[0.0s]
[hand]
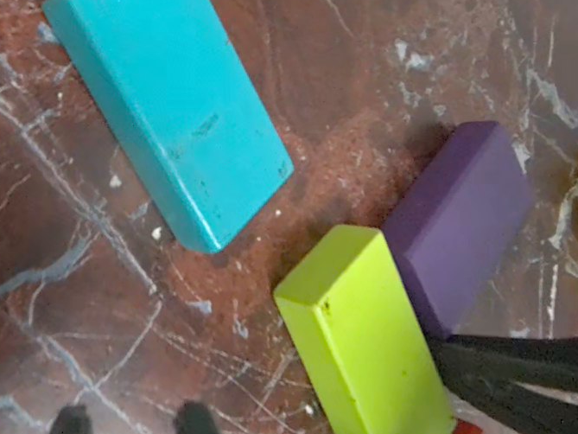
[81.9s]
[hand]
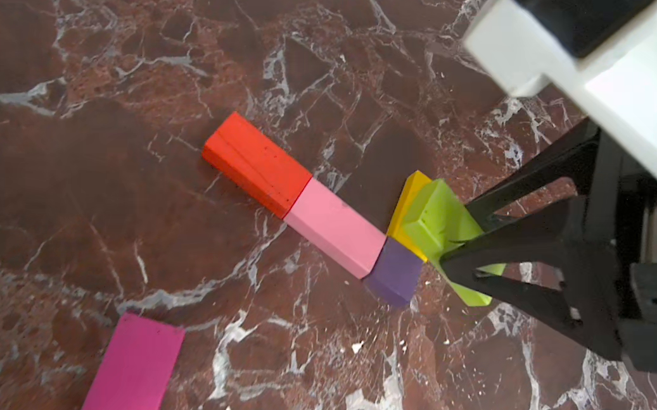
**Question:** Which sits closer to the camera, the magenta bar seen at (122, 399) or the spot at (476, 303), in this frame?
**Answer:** Out of the magenta bar seen at (122, 399) and the spot at (476, 303), closest to the camera is the magenta bar seen at (122, 399).

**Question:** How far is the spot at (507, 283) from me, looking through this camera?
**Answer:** The spot at (507, 283) lies at roughly 19.2 cm from the camera.

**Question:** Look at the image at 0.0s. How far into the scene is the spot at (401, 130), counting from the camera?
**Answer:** The spot at (401, 130) sits 19.2 cm from the camera.

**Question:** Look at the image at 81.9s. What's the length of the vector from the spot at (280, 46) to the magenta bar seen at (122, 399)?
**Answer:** The direct distance between the spot at (280, 46) and the magenta bar seen at (122, 399) works out to 23.2 cm.

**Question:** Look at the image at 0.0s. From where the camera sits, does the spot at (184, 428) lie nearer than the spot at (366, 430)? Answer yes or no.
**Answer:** yes

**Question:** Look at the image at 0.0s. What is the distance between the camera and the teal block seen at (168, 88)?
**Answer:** The teal block seen at (168, 88) lies at roughly 11.3 cm from the camera.

